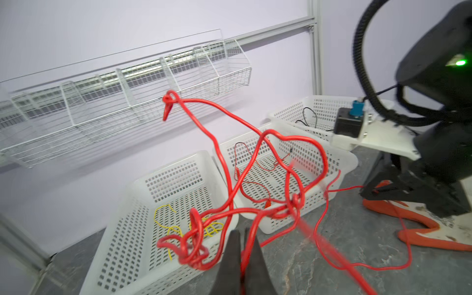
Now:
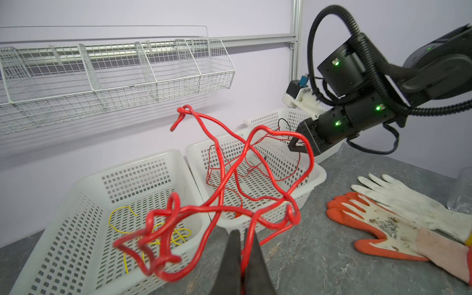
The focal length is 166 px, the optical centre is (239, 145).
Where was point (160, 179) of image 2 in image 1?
[193, 178]
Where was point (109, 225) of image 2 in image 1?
[154, 221]
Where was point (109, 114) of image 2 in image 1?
[145, 125]
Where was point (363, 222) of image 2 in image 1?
[407, 210]
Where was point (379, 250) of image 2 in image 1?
[430, 240]
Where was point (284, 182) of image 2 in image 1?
[313, 173]
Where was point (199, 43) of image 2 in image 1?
[215, 46]
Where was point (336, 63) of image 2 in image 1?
moved
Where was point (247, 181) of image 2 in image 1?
[274, 174]
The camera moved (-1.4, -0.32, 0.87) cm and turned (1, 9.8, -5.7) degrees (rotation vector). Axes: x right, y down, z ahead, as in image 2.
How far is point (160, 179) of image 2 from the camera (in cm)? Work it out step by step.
Same point in image 1: (193, 178)
Lens distortion: small
Without the rotation = (193, 178) rotated by (-1, -9.8, 5.7) degrees = (157, 177)
Disparity in x = 157 - 160 = -3 px, too small to triangulate
Estimated depth ≈ 52.2 cm
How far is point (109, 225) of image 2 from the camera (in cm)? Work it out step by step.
Same point in image 1: (154, 221)
Lens distortion: small, but non-square pixels can throw off triangulation
Estimated depth ≈ 42.2 cm
